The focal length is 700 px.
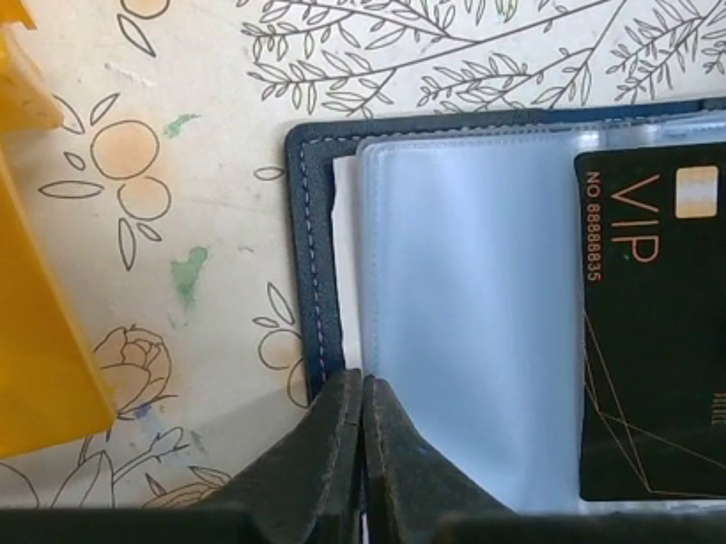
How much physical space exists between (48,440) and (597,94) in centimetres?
13.8

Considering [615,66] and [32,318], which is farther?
[615,66]

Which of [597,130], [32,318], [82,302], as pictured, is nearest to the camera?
[32,318]

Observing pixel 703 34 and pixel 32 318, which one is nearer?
pixel 32 318

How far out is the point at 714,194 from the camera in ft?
0.498

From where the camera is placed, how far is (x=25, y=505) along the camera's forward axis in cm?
13.7

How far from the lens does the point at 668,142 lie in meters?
0.160

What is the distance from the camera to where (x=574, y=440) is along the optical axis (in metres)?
0.163

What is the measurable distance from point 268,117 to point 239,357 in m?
0.050

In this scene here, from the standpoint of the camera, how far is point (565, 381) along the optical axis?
0.528 ft

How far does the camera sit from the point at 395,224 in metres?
0.149

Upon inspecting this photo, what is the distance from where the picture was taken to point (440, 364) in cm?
15.5

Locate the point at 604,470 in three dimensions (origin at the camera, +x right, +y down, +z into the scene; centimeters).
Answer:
(5.8, 4.8, 16.3)

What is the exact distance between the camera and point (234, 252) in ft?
0.472

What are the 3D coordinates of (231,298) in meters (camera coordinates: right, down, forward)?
(-0.027, 0.006, 0.144)

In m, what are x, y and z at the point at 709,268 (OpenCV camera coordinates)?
(0.078, -0.001, 0.154)

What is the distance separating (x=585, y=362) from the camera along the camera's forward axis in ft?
0.527

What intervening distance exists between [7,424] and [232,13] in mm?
88

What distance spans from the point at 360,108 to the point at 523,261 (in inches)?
1.93

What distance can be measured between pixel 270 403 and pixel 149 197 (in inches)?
1.94

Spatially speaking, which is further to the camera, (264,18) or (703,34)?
(703,34)

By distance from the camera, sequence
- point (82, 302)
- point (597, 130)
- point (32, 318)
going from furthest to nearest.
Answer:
point (597, 130), point (82, 302), point (32, 318)

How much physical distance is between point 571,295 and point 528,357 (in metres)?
0.017
